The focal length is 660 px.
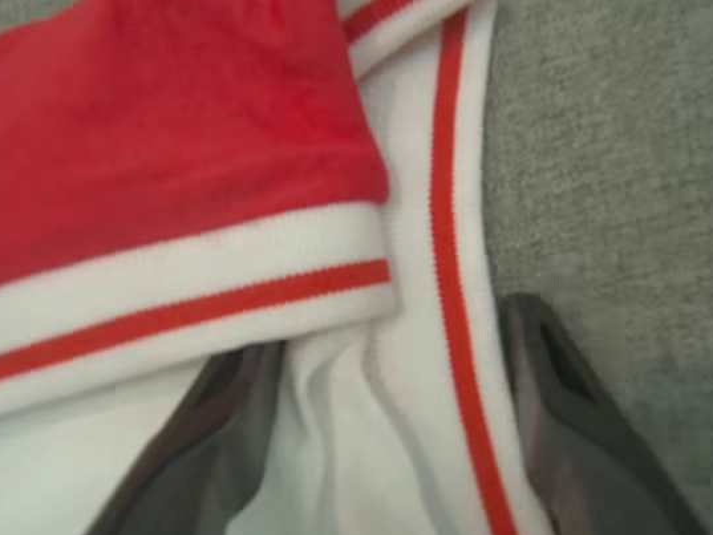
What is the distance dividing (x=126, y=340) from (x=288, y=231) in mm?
30

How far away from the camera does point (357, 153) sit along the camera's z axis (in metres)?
0.095

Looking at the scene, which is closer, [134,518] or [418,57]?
[134,518]

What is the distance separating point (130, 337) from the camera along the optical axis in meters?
0.099

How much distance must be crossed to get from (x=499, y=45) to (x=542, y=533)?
0.068 meters

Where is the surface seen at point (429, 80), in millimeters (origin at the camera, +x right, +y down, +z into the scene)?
(11, -28, 99)

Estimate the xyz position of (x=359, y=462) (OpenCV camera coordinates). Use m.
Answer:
(0.001, 0.027, 0.092)

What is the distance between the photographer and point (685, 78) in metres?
0.085

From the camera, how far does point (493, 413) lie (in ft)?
0.290

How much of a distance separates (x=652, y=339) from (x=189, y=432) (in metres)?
0.059

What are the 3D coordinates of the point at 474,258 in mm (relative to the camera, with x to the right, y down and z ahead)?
(17, -1, 92)

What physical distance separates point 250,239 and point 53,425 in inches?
2.04

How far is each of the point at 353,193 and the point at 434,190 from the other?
0.039 feet

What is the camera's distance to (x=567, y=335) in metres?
0.083

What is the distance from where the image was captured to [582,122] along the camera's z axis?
89 mm

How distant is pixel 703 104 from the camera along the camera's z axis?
84 mm

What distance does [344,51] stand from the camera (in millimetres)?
96

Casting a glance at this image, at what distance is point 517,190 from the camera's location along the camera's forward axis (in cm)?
9.1
